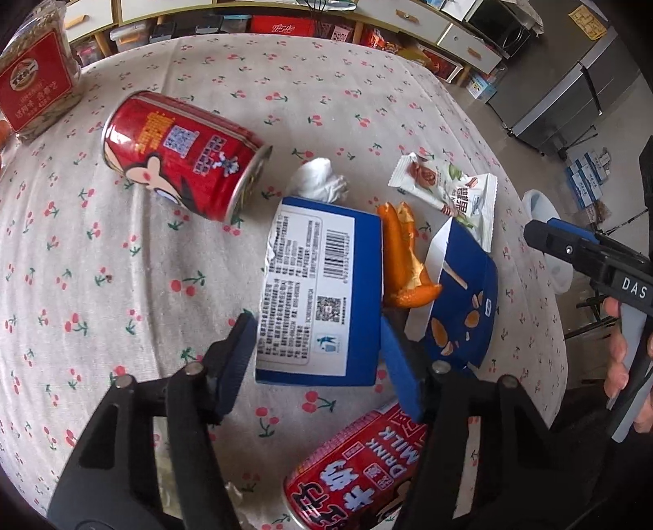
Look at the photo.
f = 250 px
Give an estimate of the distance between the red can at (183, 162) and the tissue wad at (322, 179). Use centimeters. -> ~6.7 centimetres
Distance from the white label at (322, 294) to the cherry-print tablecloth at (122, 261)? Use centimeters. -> ~10.8 centimetres
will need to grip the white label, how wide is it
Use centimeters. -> ~4.0 centimetres
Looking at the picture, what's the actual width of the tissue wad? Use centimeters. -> ~2.9 centimetres
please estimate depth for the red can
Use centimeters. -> ~9.1 centimetres
